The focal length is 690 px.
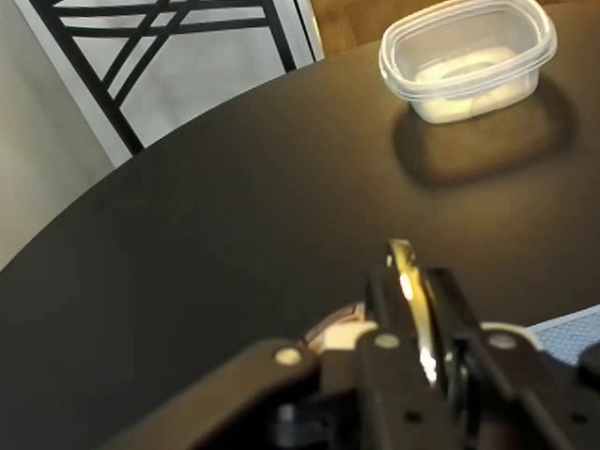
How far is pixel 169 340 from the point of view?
627 mm

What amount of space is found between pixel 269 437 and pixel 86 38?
1.40 metres

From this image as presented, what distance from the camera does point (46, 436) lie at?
1.924ft

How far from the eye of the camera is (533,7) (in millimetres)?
749

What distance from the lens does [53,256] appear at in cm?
79.7

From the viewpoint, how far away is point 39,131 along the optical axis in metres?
1.56

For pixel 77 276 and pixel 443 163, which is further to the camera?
pixel 77 276

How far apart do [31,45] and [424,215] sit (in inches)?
52.06

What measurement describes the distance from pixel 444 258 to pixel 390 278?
0.44 metres

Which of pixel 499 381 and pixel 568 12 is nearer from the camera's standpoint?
pixel 499 381

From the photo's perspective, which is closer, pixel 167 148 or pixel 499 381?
pixel 499 381

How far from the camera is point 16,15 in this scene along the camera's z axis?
1612 millimetres

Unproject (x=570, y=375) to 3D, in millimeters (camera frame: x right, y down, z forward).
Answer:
(49, 27, 124)

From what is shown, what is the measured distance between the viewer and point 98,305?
70.1 cm

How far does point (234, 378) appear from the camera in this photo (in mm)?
114

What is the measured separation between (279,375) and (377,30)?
9.088 feet

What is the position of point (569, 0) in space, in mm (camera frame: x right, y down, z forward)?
(937, -780, 2452)

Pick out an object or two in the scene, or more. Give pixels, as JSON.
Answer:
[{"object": "clear plastic container", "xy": [468, 54]}]
